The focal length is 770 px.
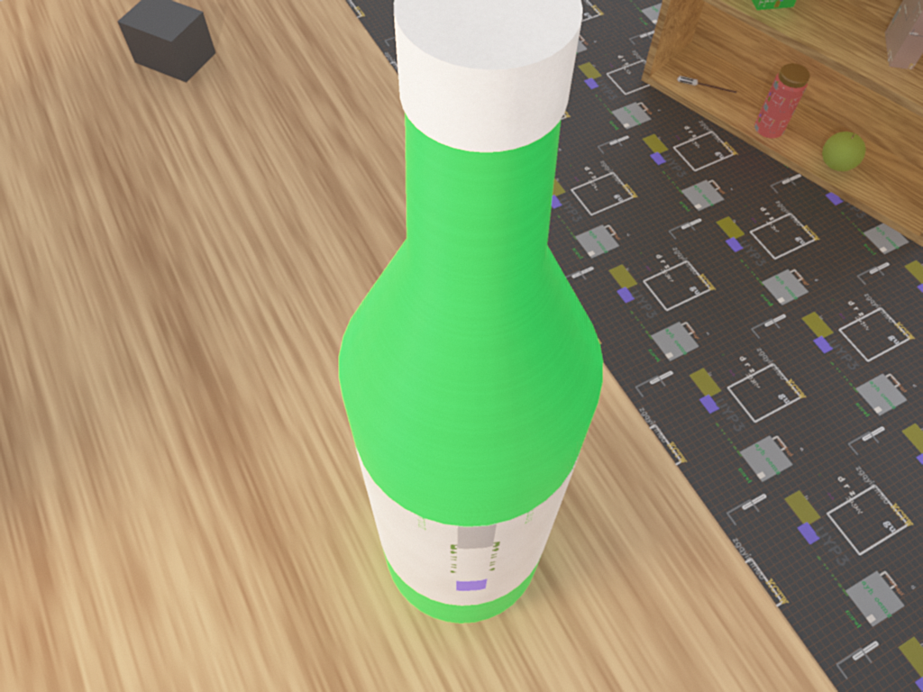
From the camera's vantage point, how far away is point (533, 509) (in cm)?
23.7

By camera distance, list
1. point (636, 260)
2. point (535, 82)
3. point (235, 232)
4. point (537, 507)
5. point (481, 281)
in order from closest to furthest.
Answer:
point (535, 82), point (481, 281), point (537, 507), point (235, 232), point (636, 260)

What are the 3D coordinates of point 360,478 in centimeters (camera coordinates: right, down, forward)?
(-5.2, 6.9, 39.9)

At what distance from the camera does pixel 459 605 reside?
33.1cm

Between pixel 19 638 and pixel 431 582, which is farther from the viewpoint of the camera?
pixel 19 638

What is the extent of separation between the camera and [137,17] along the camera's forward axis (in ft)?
1.734

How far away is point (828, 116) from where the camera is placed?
1616mm

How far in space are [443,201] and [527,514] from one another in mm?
125

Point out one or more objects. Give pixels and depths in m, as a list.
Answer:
- bottle (473, 313): 0.171 m

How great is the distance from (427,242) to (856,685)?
1184 mm

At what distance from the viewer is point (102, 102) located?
535 millimetres

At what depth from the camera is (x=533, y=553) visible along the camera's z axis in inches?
11.76

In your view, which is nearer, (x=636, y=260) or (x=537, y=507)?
(x=537, y=507)

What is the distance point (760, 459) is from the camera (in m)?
1.247

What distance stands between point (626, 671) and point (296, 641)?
153 mm

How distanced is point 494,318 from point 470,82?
0.212ft

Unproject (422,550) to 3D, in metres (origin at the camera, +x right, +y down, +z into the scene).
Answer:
(-0.014, 0.071, 0.269)

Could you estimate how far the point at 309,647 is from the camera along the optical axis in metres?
0.358
